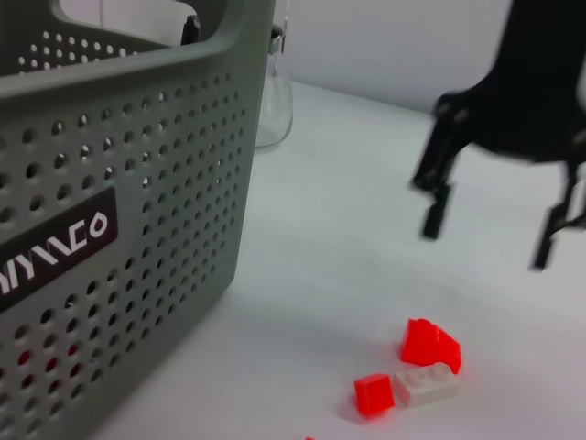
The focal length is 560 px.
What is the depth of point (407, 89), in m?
0.81
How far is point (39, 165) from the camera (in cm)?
16.1
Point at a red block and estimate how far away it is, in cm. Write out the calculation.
Location: (430, 344)
Endpoints: (404, 339), (460, 350)
Size in pixels = sqrt((460 - 404)^2 + (350 - 339)^2) = 57 px
True size: about 3.1 cm
Distance from the camera = focal length * true size / size in pixels = 560 * 3.1 / 57 = 30.5 cm
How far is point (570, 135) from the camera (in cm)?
26.0
